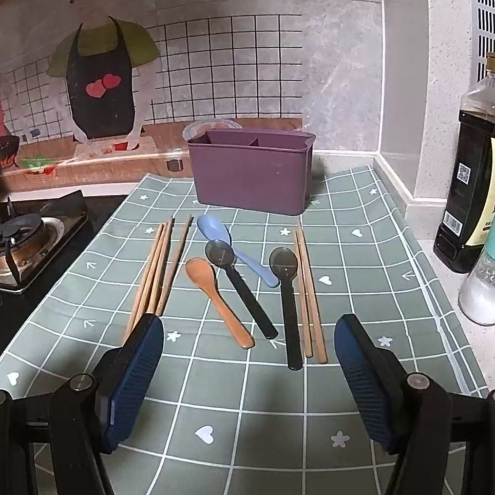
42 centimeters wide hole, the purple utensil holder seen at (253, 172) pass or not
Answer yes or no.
Yes.
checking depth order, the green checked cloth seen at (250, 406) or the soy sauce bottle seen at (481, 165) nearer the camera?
The green checked cloth.
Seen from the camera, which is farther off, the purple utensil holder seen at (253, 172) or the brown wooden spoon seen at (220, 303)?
The purple utensil holder.
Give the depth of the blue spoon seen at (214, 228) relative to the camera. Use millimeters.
421 millimeters.
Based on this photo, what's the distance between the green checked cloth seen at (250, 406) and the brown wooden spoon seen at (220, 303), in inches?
4.6 inches.
